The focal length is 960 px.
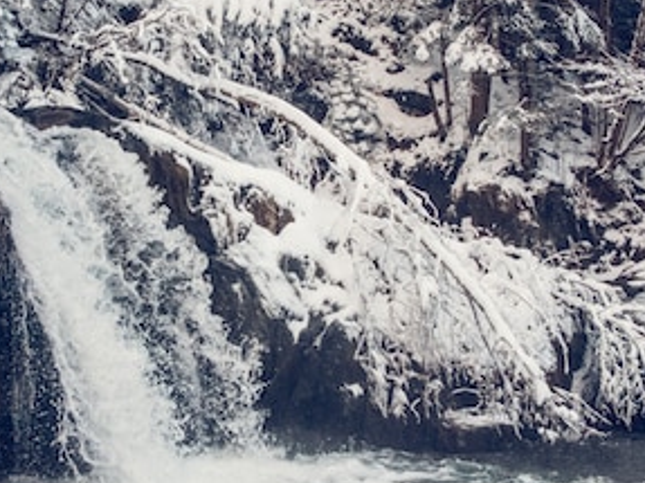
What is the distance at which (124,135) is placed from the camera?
42.3ft

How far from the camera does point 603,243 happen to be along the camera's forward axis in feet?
55.5

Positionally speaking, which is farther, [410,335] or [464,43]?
[464,43]

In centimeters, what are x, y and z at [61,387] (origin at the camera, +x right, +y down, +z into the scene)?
(-269, 150, 983)

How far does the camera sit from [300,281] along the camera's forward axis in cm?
1241

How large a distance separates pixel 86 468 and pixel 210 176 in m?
4.36

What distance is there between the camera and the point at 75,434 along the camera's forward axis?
9.73 metres

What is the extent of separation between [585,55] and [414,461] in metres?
9.37

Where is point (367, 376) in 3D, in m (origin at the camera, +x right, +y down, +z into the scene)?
(0.56, 1.69, 12.22)

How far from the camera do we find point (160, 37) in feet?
44.5

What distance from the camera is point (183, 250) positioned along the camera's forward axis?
12.1 m

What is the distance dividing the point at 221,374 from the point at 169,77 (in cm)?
468

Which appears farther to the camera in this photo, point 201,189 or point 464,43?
point 464,43

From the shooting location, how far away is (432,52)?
19.6 metres

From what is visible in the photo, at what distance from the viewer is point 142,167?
12595mm

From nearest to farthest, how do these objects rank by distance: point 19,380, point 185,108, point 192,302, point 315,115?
point 19,380 < point 192,302 < point 185,108 < point 315,115

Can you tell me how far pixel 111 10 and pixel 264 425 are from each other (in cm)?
888

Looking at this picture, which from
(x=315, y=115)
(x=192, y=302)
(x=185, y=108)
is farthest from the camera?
(x=315, y=115)

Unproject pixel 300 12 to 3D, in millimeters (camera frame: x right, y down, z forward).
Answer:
(-262, -2657, 10973)

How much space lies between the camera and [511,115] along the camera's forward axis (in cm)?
1717

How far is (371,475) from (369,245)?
8.64ft

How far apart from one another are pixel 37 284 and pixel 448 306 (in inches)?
184
